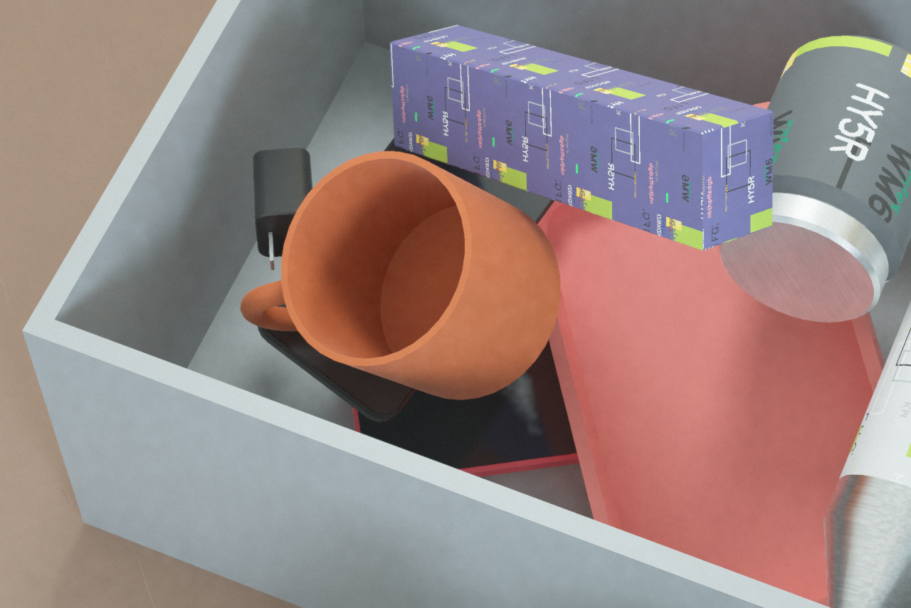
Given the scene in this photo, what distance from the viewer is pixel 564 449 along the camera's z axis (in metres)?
1.089

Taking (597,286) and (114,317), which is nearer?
(114,317)

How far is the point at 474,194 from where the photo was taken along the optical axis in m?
0.955

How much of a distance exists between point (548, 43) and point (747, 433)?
0.223 meters

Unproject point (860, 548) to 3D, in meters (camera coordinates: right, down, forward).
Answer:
(0.158, 0.096, 0.949)

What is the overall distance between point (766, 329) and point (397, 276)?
16.6 centimetres

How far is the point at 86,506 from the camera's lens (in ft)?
3.499

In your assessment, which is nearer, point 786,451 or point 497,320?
point 497,320

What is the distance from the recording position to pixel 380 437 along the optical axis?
1.092 meters

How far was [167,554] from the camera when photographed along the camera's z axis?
1075mm

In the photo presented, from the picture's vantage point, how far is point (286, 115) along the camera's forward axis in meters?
1.134

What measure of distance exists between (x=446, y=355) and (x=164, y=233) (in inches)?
6.00

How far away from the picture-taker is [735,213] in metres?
0.922

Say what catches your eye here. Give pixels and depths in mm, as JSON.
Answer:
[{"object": "box", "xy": [586, 134], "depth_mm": 950}, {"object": "mug", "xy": [406, 273], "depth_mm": 1029}]

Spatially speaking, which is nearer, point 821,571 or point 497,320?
point 497,320

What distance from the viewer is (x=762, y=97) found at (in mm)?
1123

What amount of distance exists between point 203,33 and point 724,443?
28.6 cm

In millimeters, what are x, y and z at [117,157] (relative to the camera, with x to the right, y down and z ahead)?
(-165, -71, 1185)
